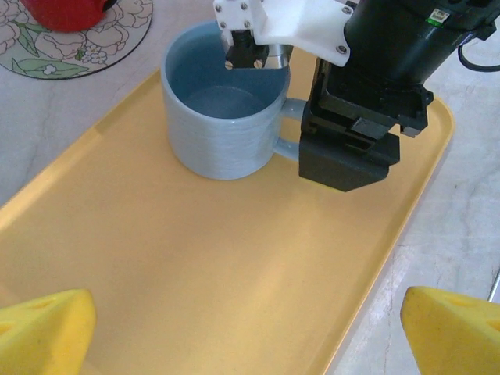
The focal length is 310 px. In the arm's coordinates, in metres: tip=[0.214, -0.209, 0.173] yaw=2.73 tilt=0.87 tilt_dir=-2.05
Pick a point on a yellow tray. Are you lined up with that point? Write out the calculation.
Yellow tray: pixel (196, 258)
Going straight down, the gripper lands at: (233, 316)
Error right in the picture ≈ -0.030 m
Error up in the picture ≈ 0.043 m
Picture right, in the arm's axes = (cos(yaw), sin(yaw)) = (cos(2.73), sin(2.73)) = (-0.916, 0.400)
Picture up, in the arm's axes = (-sin(yaw), cos(yaw)) = (-0.400, -0.916)
Move = error right × picture right + error up × picture up = -0.030 × (-0.916, 0.400) + 0.043 × (-0.400, -0.916) = (0.010, -0.051) m
New position = tip + move = (0.214, -0.209) + (0.010, -0.051) = (0.224, -0.260) m
Distance to move = √(0.010² + (-0.051)²) = 0.052 m
Lined up (within 0.02 m)? 0.052 ≥ 0.02, so no
